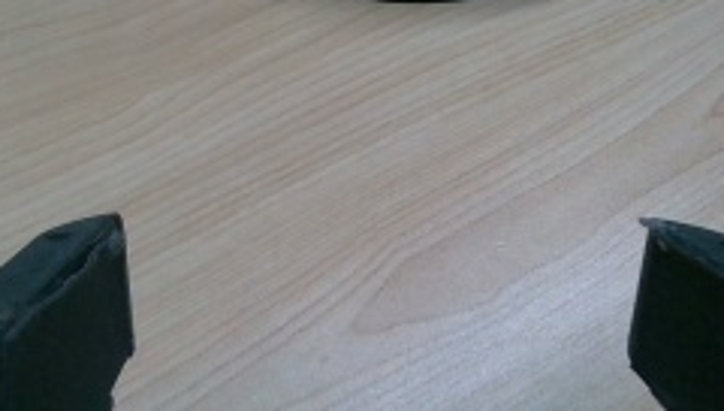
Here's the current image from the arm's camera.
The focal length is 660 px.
The camera depth at the point at (182, 394) is 149 mm.
Ranking the point at (82, 267) and the point at (619, 364) by depth, the farther comes out as the point at (619, 364).
The estimated distance from the point at (390, 267) to the point at (82, 267) is 101 mm.
